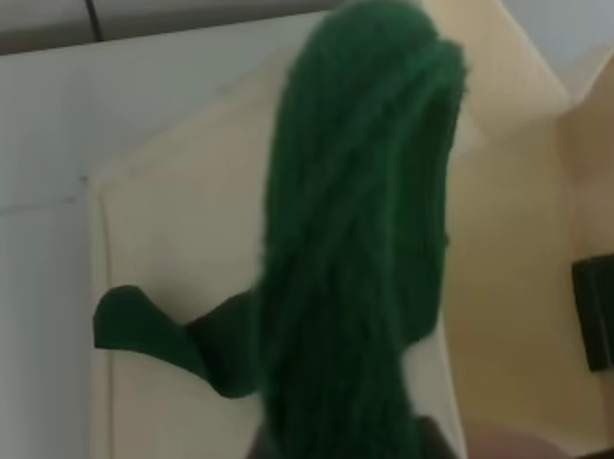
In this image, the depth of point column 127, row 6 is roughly 0.604 metres.
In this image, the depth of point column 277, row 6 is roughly 0.620 metres.
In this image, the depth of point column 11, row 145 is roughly 0.539 metres.
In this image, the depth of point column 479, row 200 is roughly 0.461 metres.
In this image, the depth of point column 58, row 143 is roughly 0.540 metres.
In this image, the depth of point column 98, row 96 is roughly 0.548 metres.
